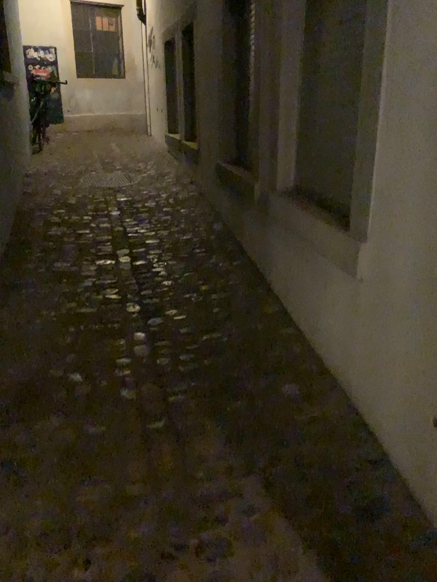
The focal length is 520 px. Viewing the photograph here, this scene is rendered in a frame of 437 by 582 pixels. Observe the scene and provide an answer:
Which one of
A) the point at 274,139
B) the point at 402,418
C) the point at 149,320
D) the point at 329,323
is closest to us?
the point at 402,418

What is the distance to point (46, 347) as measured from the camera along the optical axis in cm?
244

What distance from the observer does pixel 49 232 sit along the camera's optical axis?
3.97m

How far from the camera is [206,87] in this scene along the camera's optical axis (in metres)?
4.13

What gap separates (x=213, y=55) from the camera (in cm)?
398

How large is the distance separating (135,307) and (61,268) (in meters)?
0.76

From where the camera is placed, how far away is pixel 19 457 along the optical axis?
1.77m

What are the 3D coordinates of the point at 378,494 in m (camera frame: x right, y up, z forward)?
(0.50, -0.64, 1.64)

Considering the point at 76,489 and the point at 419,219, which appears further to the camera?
the point at 76,489

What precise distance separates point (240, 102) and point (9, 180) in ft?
5.86

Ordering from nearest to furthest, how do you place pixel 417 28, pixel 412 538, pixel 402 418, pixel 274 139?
1. pixel 417 28
2. pixel 412 538
3. pixel 402 418
4. pixel 274 139

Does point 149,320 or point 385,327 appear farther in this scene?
point 149,320

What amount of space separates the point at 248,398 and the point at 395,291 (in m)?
0.77

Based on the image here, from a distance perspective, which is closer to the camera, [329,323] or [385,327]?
[385,327]

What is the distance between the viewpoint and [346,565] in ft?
4.65

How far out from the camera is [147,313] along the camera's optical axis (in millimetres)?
2790

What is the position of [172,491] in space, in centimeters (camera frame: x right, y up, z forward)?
(-15, -64, 167)

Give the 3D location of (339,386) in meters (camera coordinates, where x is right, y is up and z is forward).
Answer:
(0.49, -0.39, 2.13)

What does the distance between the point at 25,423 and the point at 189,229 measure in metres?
2.38

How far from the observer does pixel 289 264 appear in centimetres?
269

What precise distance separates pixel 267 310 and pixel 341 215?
76 centimetres

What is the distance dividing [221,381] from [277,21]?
1.85 metres

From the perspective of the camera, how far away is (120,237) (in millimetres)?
3918
